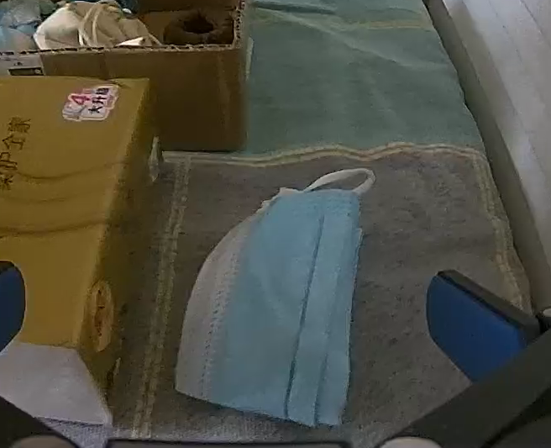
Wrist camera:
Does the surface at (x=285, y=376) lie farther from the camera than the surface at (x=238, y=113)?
no
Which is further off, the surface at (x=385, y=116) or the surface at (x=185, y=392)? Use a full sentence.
Between the surface at (x=385, y=116) and the surface at (x=185, y=392), the object deeper in the scene is the surface at (x=385, y=116).
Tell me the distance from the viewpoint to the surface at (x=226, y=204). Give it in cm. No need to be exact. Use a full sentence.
Along the camera's viewing axis, the surface at (x=226, y=204) is 28 cm out.
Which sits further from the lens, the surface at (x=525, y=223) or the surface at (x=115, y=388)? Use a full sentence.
Checking the surface at (x=115, y=388) against the surface at (x=525, y=223), the farther from the camera turns out to be the surface at (x=525, y=223).
